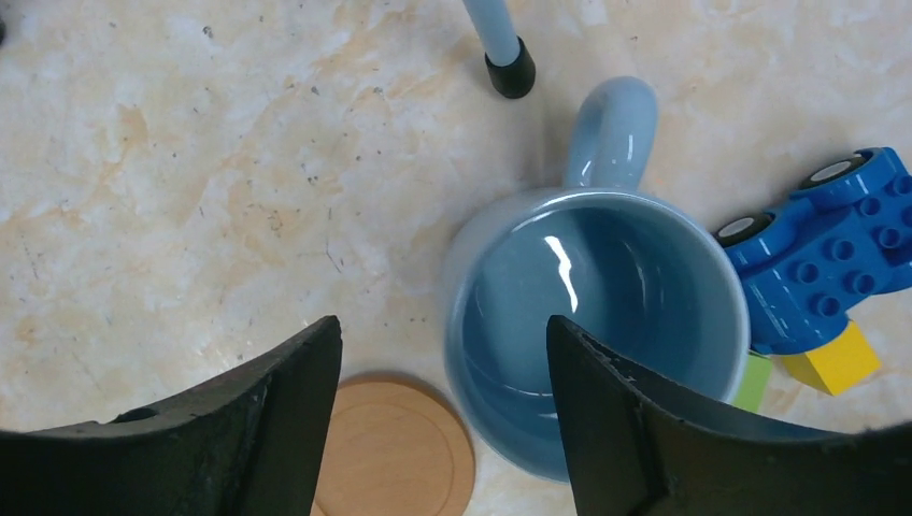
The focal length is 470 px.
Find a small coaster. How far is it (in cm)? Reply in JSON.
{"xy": [398, 446], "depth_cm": 22.3}
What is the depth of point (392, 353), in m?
0.225
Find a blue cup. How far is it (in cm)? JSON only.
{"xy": [597, 312], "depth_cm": 21.8}
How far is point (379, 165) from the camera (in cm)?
21.8
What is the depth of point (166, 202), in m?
0.220
